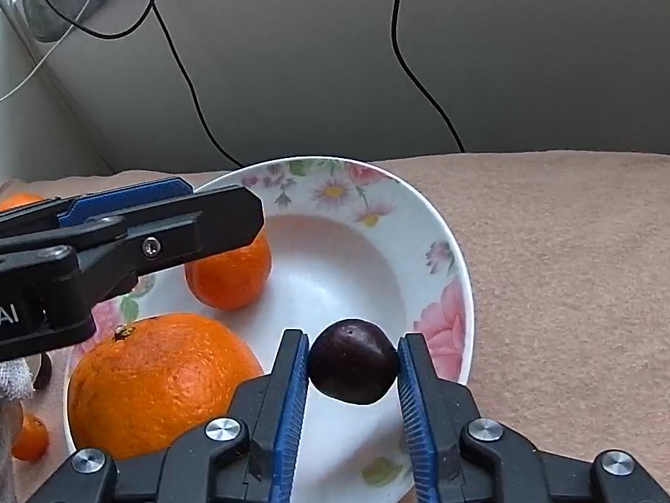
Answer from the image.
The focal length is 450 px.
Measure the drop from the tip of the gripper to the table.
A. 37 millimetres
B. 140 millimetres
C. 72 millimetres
A

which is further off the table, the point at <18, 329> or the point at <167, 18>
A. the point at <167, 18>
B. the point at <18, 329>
B

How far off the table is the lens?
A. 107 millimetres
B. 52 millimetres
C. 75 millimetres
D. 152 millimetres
D

